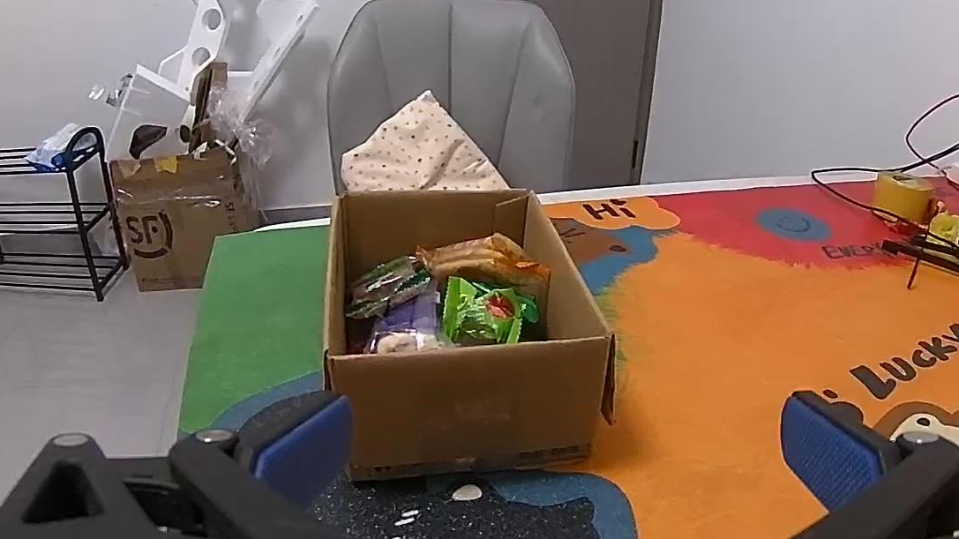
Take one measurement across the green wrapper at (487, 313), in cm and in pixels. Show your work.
Physical size ~ 6.7 cm
Edge pixels: (441, 309), (540, 318)
Size in the image = sqrt((540 - 441)**2 + (318 - 309)**2) = 99 px
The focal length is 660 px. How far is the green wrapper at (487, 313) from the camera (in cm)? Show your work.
Distance = focal length * physical size / size in the image = 660 * 6.7 / 99 = 44.7 cm
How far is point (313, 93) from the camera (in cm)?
196.3
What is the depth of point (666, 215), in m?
0.756
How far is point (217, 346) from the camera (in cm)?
46.2
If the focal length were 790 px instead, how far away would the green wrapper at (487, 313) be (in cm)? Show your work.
Distance = focal length * physical size / size in the image = 790 * 6.7 / 99 = 53.5 cm
